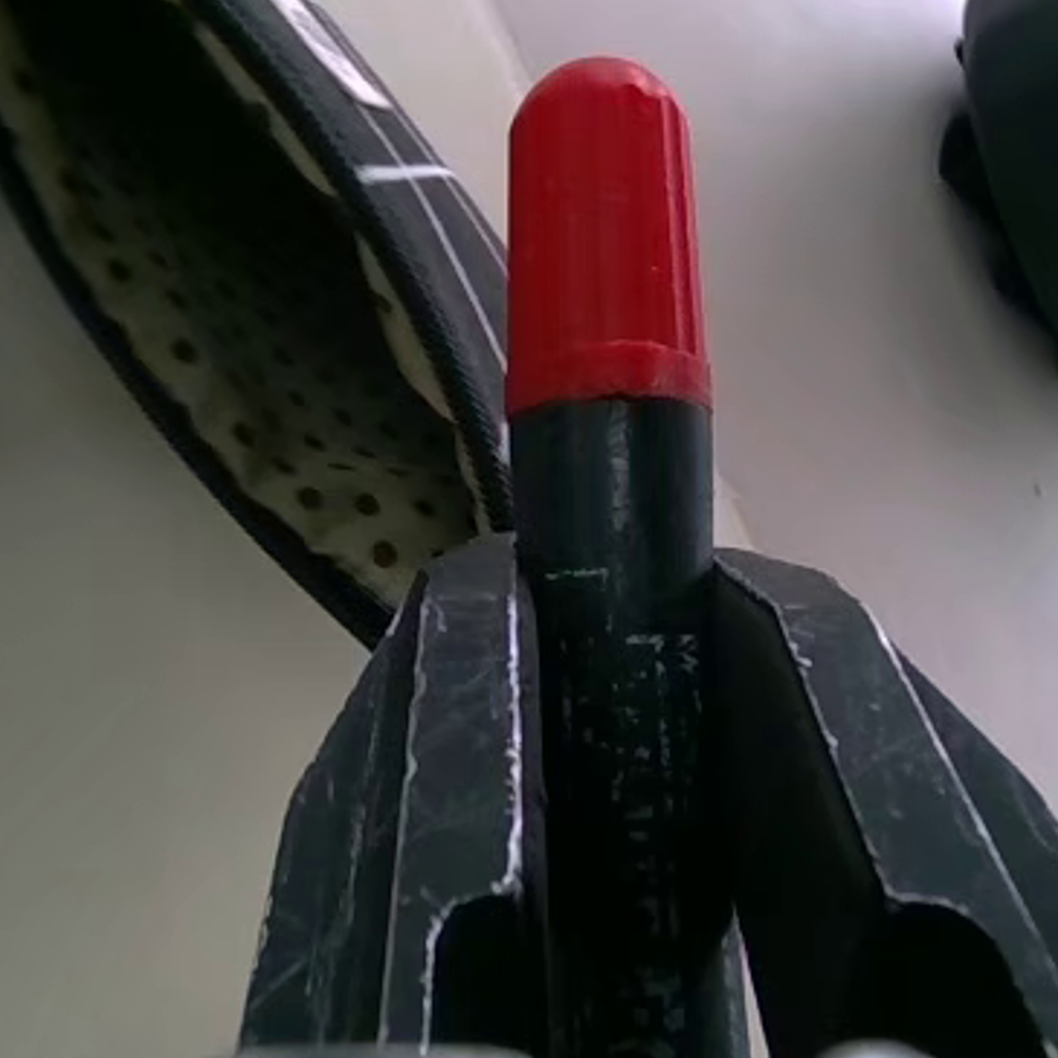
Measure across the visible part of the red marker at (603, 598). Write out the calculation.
Physical span: about 1.3 cm
Opposite edges: (536, 601), (704, 595)
Span in the image = sqrt((704 - 536)^2 + (601 - 595)^2) = 168 px
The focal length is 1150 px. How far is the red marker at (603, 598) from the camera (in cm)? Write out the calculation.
Depth = focal length * physical span / span in the image = 1150 * 1.3 / 168 = 8.9 cm
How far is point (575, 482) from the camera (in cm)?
8.9
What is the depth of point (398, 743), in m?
0.065
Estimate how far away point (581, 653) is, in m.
0.083
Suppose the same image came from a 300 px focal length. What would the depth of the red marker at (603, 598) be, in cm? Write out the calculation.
Depth = focal length * physical span / span in the image = 300 * 1.3 / 168 = 2.3 cm
